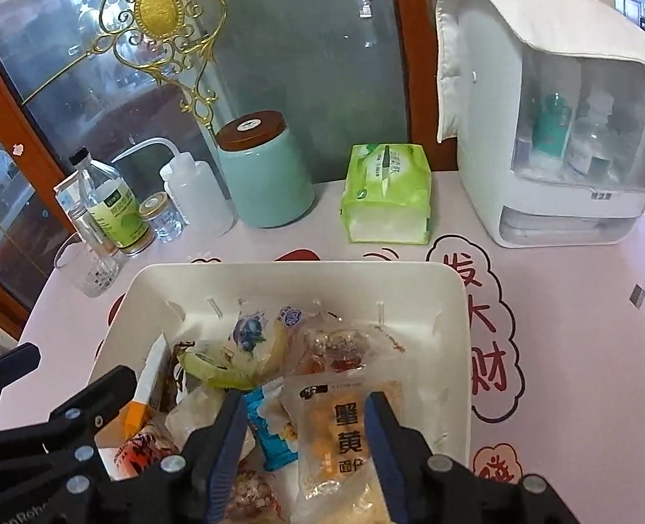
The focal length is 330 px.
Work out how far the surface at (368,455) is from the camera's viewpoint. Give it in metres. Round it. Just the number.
0.20

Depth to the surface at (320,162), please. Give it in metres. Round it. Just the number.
0.51

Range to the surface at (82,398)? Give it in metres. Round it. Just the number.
0.10

